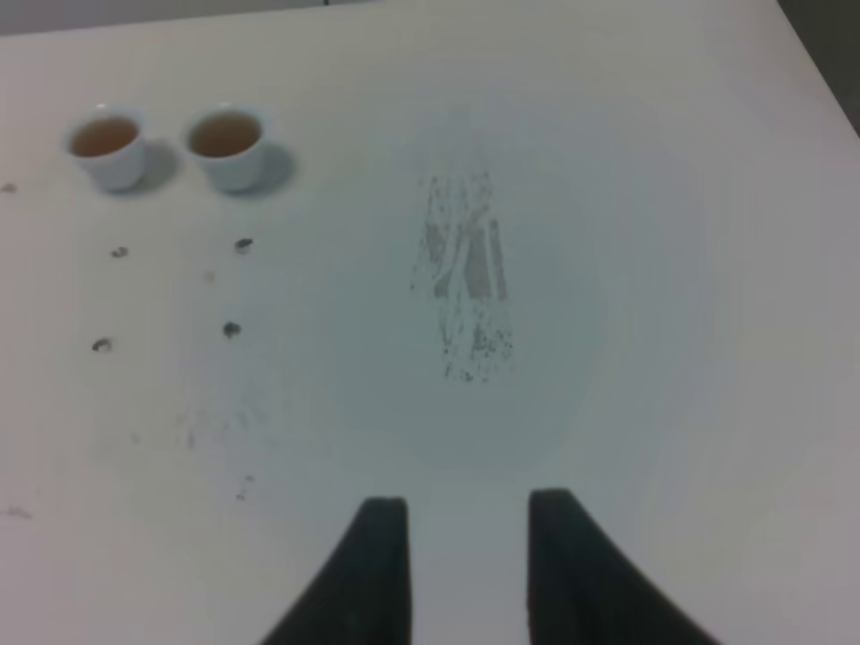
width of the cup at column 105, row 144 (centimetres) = 4.7
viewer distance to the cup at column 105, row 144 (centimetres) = 52.8
